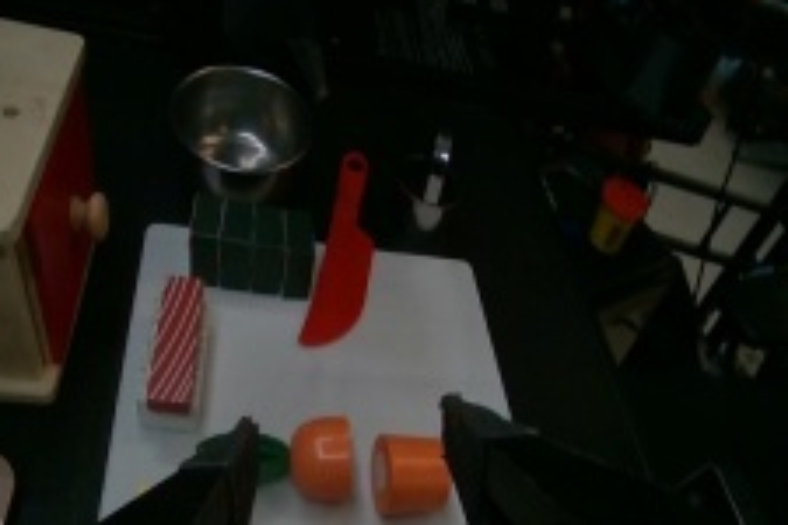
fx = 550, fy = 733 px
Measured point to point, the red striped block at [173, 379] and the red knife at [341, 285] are 6.2 inches apart.
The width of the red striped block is 1.1 inches.
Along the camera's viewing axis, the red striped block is 12.6 inches out.
